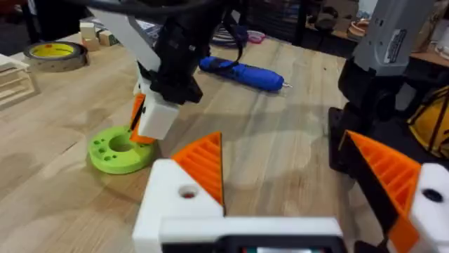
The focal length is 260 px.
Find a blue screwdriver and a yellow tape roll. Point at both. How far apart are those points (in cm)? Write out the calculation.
Blue screwdriver: at (242, 73), depth: about 58.6 cm
Yellow tape roll: at (52, 52), depth: about 57.2 cm
Offset in the image plane: about 42.8 cm
Depth offset = 58.6 - 57.2 = 1.4 cm
Total distance = sqrt(offset in the image plane^2 + depth offset^2) = sqrt(42.8^2 + 1.4^2) = 42.8 cm
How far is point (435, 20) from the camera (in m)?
1.504
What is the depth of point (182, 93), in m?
0.299
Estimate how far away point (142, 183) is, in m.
0.344
